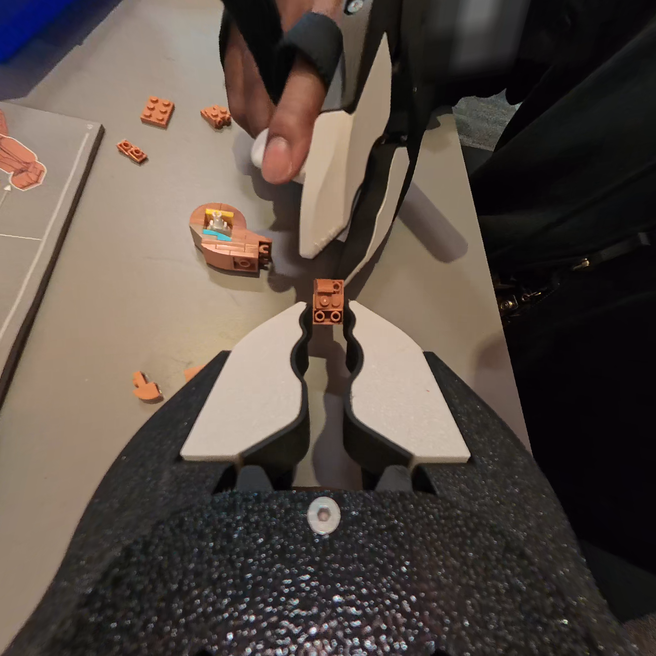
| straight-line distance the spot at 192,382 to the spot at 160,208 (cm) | 15.0 |
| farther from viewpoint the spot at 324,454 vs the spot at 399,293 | spot at 399,293 |
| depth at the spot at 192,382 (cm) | 8.1 |
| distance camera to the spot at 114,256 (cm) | 16.0 |
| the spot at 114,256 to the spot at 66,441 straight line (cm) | 10.0 |
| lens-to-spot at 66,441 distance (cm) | 12.7 |
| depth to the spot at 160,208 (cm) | 17.7 |
